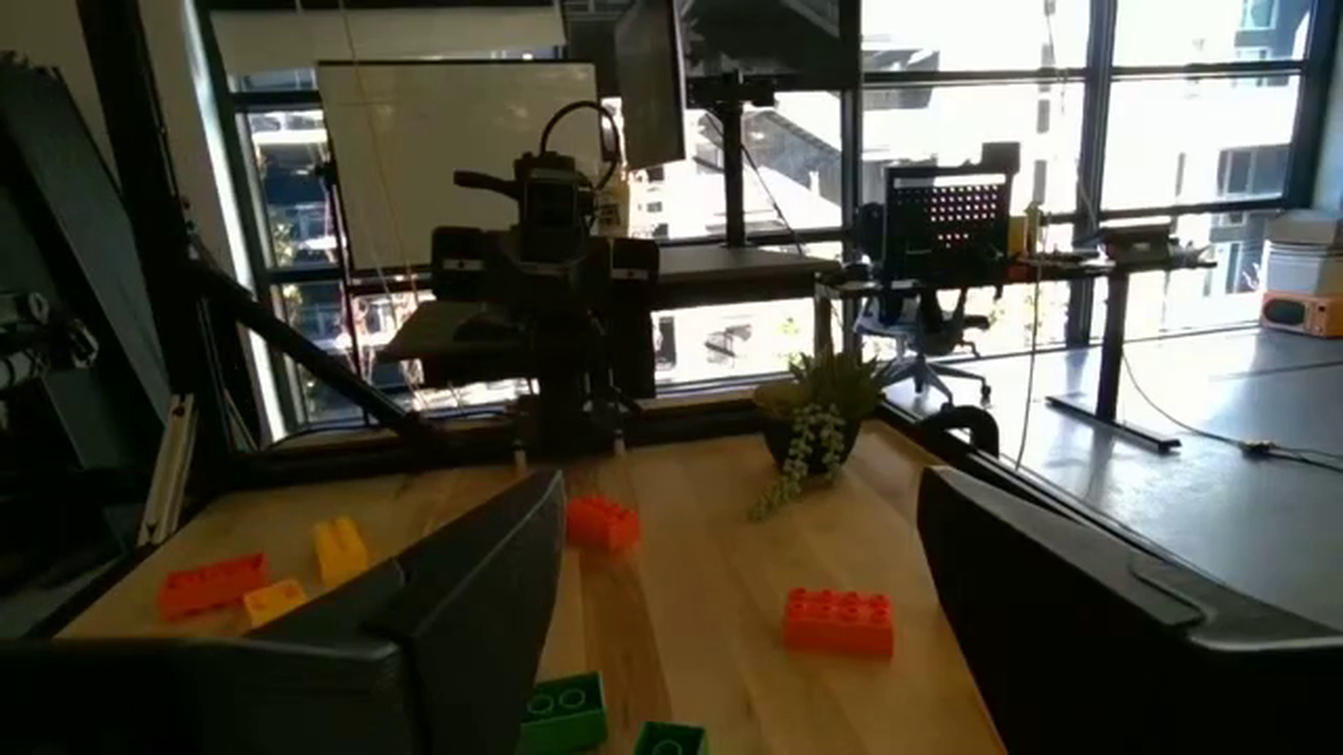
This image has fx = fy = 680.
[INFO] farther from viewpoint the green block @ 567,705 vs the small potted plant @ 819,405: small potted plant
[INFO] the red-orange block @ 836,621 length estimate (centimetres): 6
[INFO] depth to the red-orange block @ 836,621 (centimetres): 40
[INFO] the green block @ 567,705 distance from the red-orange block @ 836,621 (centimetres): 16
